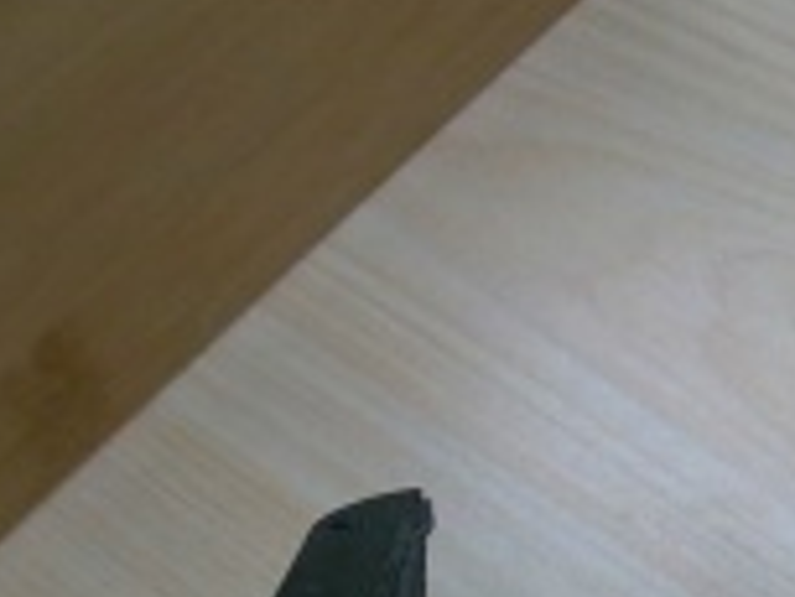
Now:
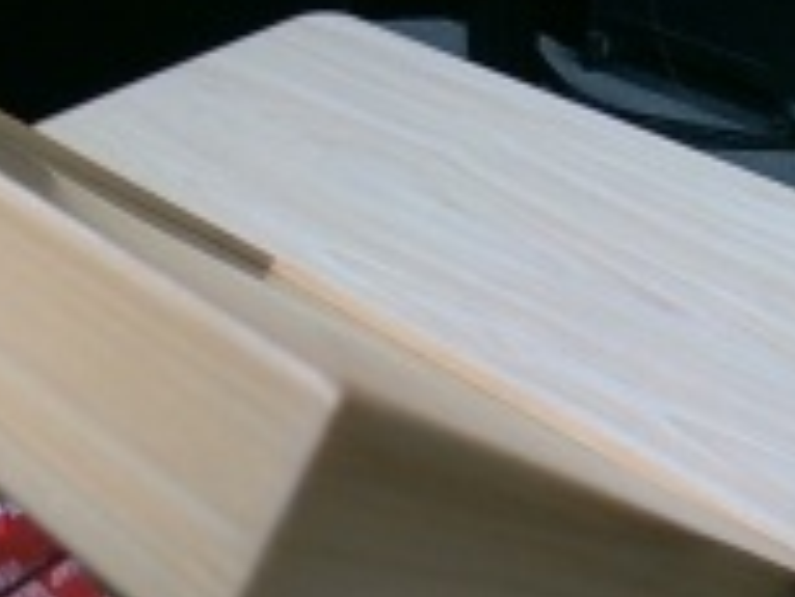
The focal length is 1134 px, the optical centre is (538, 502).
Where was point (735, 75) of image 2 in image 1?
out of view
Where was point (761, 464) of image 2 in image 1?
out of view
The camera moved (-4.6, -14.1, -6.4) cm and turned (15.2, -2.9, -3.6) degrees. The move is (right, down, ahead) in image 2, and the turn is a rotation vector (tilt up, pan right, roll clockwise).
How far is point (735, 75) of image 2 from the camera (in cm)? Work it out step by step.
Match in image 1: out of view, so can't triangulate
Estimated depth ≈ 180.2 cm
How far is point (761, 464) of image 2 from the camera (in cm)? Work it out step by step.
Match in image 1: out of view, so can't triangulate
Estimated depth ≈ 39.9 cm
